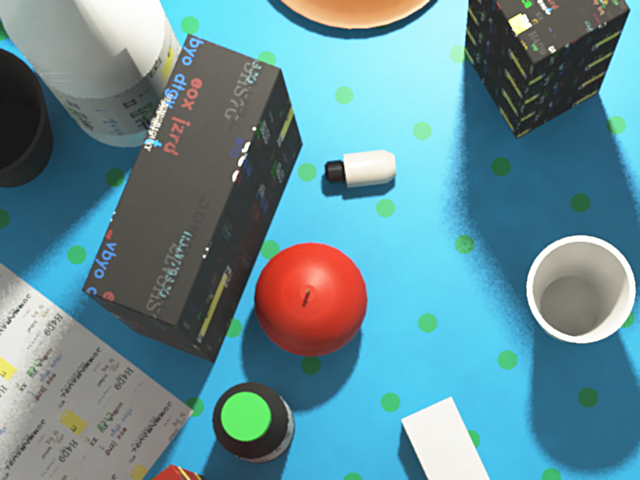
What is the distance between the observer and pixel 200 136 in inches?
47.57

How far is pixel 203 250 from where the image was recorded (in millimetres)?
1198

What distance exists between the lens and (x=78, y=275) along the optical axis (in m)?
1.431

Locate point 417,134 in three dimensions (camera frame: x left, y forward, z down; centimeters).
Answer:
(-6.7, 143.4, -7.2)

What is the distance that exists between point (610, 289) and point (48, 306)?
380 mm

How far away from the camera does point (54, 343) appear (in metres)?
1.425

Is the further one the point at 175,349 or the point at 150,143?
the point at 175,349

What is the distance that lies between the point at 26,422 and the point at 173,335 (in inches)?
7.34

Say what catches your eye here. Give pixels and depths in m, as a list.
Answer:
- box (542, 54): 1.213 m

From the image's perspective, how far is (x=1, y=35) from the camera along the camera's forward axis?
1.459 metres

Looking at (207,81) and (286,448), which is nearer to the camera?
(207,81)

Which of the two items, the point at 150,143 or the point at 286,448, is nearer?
the point at 150,143

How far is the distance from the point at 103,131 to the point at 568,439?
14.64 inches

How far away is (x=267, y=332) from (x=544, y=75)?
0.849 feet

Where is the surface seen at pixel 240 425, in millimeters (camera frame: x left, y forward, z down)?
(49, 1298, 115)

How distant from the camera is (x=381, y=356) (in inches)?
55.62

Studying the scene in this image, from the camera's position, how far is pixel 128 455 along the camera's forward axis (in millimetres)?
1411

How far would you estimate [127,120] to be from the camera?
4.465ft
